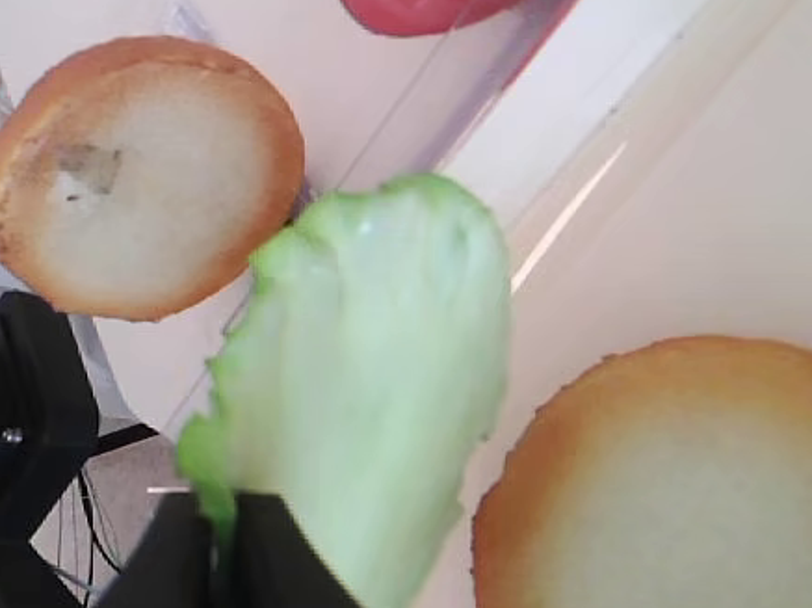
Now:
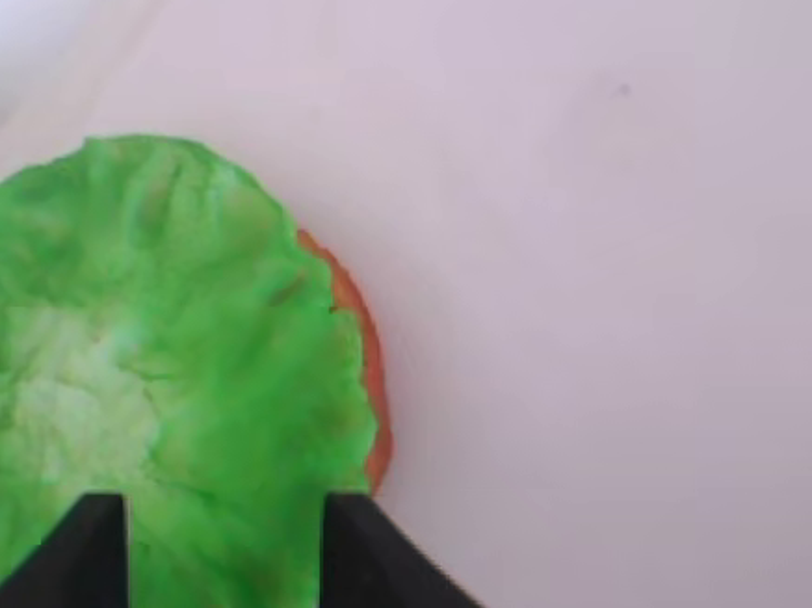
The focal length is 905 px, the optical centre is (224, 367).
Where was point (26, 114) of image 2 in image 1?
[517, 241]
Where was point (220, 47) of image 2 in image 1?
[772, 163]
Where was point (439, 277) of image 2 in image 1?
out of view
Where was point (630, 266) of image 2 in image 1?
out of view
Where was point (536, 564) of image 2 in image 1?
out of view
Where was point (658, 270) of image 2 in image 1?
out of view
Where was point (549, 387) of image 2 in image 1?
out of view
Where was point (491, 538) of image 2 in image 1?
out of view
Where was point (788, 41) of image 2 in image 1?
out of view
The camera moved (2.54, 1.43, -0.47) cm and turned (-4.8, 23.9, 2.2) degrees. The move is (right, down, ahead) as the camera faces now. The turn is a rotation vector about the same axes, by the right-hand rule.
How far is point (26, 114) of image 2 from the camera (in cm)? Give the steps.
Match in image 1: (517, 241)
Lens distortion: small
With the camera's turn undone = (517, 241) rotated by (4.8, -23.9, -2.2) degrees = (124, 165)
Shift in x = 124 - 26 = 98 px
Pixels from centre = 124 - 224 = -100 px
Depth = (focal length * move right - pixels from centre * move ahead) / shift = (905 * 2.54 - (-100) * (-0.47)) / 98 = (2298.7 - 47) / 98 = 2251.7 / 98 = 23.0 cm
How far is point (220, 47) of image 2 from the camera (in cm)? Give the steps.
Match in image 1: (772, 163)
Lens distortion: small
With the camera's turn undone = (772, 163) rotated by (4.8, -23.9, -2.2) degrees = (338, 103)
Shift in x = 338 - 220 = 118 px
Pixels from centre = 338 - 224 = 114 px
Depth = (focal length * move right - pixels from centre * move ahead) / shift = (905 * 2.54 - 114 * (-0.47)) / 118 = (2298.7 - (-53.58)) / 118 = 2352.28 / 118 = 19.9 cm
